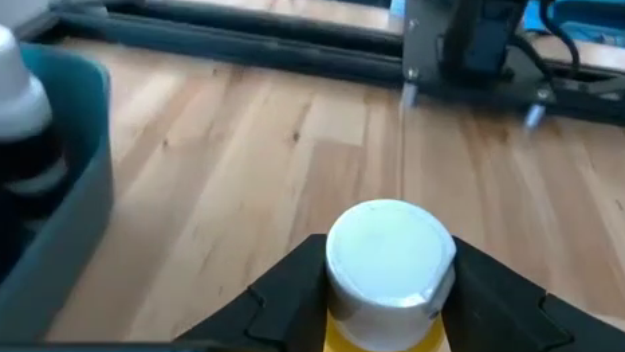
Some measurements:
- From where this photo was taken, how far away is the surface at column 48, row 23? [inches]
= 15.3
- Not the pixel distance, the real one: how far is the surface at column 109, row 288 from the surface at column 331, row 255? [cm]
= 17.0
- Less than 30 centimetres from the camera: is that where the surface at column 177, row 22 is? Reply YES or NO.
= NO
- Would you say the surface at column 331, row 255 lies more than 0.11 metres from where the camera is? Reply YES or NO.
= NO
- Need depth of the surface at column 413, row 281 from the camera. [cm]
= 8.1
